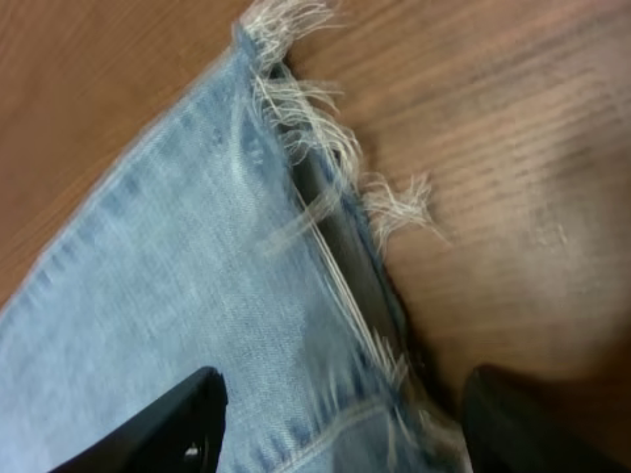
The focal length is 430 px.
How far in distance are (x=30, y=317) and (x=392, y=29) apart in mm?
231

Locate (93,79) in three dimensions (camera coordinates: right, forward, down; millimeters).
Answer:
(-89, 177, -63)

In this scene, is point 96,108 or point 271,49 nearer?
point 271,49

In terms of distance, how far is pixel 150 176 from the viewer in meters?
0.16

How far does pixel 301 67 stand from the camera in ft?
0.38

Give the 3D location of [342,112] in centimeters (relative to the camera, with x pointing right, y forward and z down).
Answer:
(0.7, 11.0, -3.2)

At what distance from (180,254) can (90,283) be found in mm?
66

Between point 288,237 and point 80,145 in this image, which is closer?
point 288,237

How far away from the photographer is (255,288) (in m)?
0.13

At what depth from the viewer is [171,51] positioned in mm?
147

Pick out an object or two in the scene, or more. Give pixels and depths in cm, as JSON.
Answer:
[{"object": "hem", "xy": [320, 197], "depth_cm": 11.6}]

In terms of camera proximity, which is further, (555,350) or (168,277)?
(168,277)

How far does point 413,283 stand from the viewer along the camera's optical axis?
0.10 m

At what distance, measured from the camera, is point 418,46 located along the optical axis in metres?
0.10

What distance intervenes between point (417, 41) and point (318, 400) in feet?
0.32

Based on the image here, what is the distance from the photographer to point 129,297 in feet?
0.57

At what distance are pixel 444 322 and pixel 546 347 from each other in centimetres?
2.2

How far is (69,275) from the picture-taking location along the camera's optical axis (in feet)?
0.67
